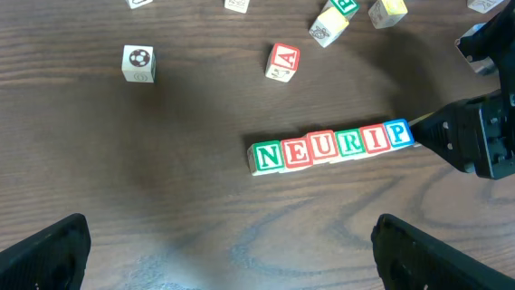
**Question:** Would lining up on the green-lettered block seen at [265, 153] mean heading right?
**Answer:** Yes.

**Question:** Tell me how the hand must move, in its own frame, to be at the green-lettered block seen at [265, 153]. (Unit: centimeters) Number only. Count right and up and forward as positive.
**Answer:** 3.8, -8.2, 18.5

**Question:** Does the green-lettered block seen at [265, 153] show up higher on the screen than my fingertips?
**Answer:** Yes.

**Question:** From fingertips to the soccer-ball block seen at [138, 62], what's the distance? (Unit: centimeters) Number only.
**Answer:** 25.4

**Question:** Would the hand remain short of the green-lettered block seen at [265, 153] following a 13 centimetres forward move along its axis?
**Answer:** Yes.

